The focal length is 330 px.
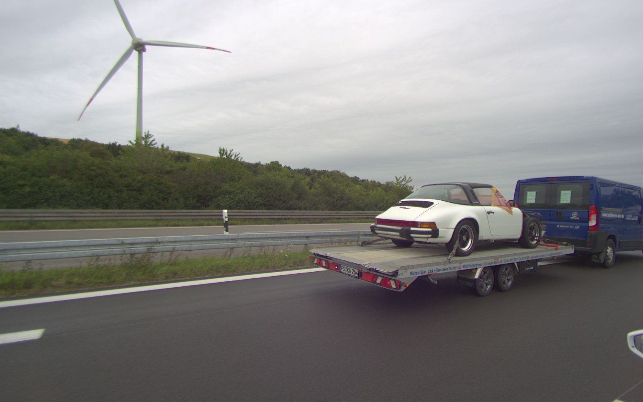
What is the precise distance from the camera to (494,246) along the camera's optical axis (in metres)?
6.23

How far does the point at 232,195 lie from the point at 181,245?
17946mm

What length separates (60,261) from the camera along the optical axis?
7513 millimetres

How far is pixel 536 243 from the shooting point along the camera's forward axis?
772 cm

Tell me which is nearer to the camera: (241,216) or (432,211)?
(432,211)

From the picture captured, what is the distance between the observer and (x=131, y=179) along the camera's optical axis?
21.6 meters

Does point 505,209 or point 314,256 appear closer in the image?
point 314,256

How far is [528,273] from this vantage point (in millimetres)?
7173

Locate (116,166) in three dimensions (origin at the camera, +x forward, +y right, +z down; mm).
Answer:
(22276, -14054, -2395)

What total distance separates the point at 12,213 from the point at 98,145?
4261 centimetres

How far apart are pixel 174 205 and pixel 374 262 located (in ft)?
67.8

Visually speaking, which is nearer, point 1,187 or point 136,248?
point 136,248

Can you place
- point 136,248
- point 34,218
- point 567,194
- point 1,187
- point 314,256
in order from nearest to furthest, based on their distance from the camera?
1. point 314,256
2. point 136,248
3. point 567,194
4. point 34,218
5. point 1,187

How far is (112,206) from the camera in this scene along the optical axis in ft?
58.8

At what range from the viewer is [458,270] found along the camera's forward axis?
17.1 feet

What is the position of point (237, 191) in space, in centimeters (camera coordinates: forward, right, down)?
(2477, -651, -85)

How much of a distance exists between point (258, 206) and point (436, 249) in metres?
20.6

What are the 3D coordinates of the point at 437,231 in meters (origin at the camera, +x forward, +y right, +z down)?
(5.28, 1.82, 0.44)

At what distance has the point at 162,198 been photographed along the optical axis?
22.0 metres

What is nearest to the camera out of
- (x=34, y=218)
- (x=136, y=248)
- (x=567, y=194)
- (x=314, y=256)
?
(x=314, y=256)

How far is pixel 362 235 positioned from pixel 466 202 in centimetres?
247

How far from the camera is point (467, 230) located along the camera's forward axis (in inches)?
224

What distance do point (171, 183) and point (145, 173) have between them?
76.0 inches
